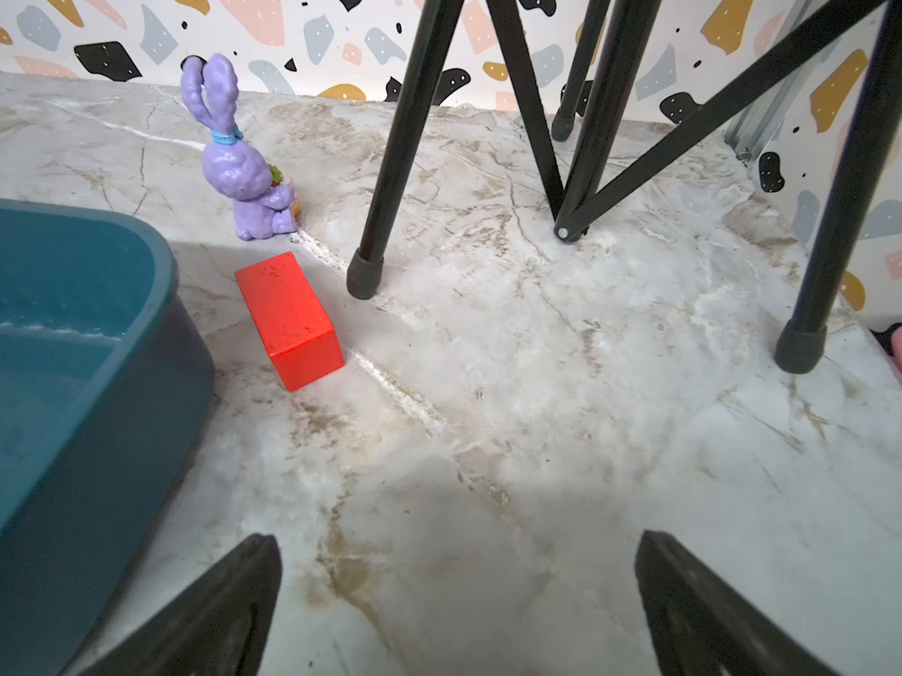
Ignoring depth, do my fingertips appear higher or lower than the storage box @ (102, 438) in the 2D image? The fingertips are lower in the 2D image.
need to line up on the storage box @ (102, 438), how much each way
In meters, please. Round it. Slide 0.10 meters left and 0.02 meters up.
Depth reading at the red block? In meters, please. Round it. 0.17 meters, roughly.
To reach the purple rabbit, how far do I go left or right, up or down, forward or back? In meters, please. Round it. It's 0.12 meters left, 0.07 meters up and 0.16 meters forward.
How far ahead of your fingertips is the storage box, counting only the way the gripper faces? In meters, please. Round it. 0.02 meters forward.
